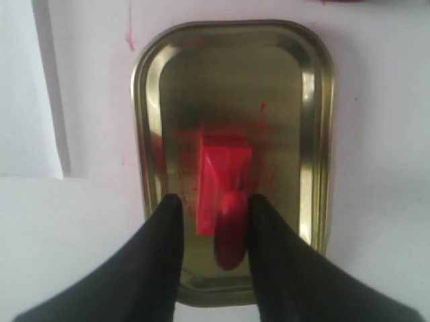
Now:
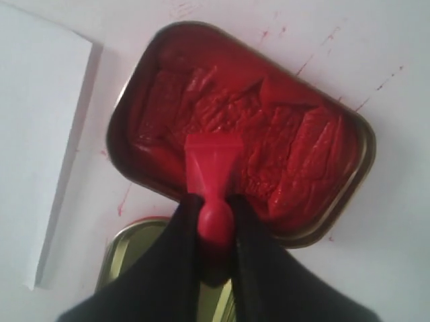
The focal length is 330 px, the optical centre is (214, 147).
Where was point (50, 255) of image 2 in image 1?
[68, 131]
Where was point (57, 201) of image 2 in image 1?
[48, 52]
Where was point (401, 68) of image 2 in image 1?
out of view
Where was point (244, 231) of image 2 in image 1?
on the gripper
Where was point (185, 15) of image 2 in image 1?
out of view
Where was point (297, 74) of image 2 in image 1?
out of view
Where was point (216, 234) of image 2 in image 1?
moved
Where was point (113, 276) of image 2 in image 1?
[154, 135]
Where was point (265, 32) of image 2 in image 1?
out of view
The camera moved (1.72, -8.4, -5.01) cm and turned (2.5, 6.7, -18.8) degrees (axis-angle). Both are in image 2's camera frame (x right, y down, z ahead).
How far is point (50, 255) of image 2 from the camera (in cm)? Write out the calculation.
In image 1: (68, 131)
Lens distortion: small
With the camera's turn undone = (68, 131) rotated by (-2.5, -6.7, 18.8) degrees = (32, 89)
Disparity in y = 89 - 255 = -166 px
Pixels from centre = 89 - 147 = -58 px
Depth = (focal length · move down - pixels from centre · move ahead) / disparity = (330 · (-8.4) - (-58) · (-5.01)) / (-166) = (-2772 - 290.58) / (-166) = -3062.58 / (-166) = 18.4 cm
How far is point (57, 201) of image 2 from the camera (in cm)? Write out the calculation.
In image 1: (48, 52)
Lens distortion: small
With the camera's turn undone = (48, 52) rotated by (-2.5, -6.7, 18.8) degrees = (40, 5)
Disparity in y = 5 - 201 = -196 px
Pixels from centre = 5 - 147 = -142 px
Depth = (focal length · move down - pixels from centre · move ahead) / disparity = (330 · (-8.4) - (-142) · (-5.01)) / (-196) = (-2772 - 711.42) / (-196) = -3483.42 / (-196) = 17.8 cm
